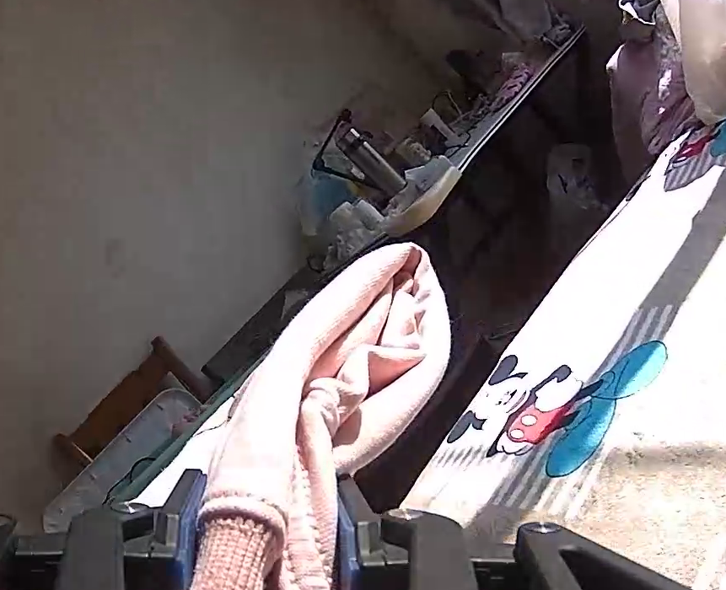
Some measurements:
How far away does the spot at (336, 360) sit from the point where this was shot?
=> Depth: 0.5 feet.
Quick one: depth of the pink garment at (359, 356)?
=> Its depth is about 0.5 feet.
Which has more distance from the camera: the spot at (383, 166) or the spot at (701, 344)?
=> The spot at (383, 166), I'd say.
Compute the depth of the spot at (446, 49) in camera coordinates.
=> 6.8 feet or so.
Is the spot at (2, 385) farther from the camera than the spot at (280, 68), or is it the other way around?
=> The spot at (280, 68) is the farther one.
